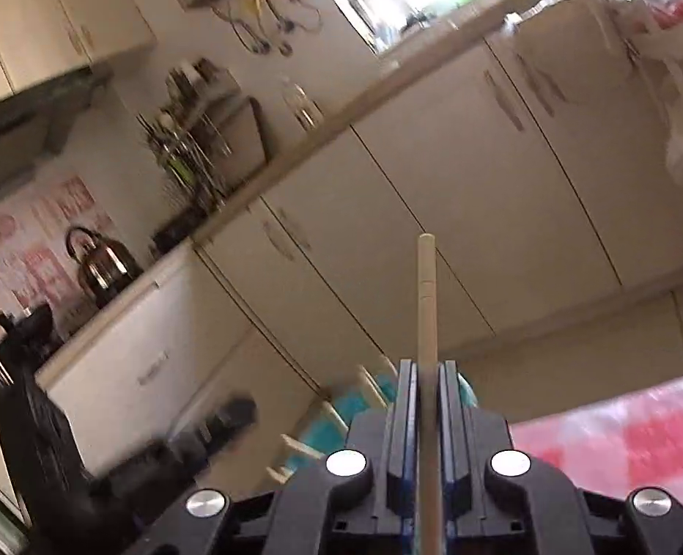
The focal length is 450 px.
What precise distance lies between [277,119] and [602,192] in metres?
1.240

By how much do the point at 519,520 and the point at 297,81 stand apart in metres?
1.691

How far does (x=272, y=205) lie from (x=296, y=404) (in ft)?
2.348

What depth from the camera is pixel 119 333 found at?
119.0 cm

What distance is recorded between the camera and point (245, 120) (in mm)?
1688

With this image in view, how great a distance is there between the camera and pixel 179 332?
1.340 metres

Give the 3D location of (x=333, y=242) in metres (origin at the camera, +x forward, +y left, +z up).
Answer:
(1.217, 0.023, 0.094)

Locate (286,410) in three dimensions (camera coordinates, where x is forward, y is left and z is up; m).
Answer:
(1.509, 0.202, -0.456)

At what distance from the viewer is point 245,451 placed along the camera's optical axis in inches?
52.78

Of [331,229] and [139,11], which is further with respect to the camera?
[139,11]

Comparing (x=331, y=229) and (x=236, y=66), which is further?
(x=236, y=66)

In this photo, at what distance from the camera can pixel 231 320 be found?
1497mm

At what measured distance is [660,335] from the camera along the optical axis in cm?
81.1

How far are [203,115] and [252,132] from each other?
0.233m

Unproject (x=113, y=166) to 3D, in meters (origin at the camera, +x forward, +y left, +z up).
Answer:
(1.862, 1.082, 0.491)

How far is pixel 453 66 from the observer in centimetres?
82.3

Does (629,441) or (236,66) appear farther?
(236,66)

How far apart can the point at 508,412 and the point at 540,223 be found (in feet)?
1.491

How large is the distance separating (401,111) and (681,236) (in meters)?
0.686

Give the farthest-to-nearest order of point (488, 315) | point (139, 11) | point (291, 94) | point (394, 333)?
1. point (139, 11)
2. point (291, 94)
3. point (394, 333)
4. point (488, 315)

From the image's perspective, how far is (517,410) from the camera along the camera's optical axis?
98.0 cm

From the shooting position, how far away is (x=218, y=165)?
1.755m

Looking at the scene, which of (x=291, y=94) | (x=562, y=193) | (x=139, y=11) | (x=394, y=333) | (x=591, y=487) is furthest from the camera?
(x=139, y=11)
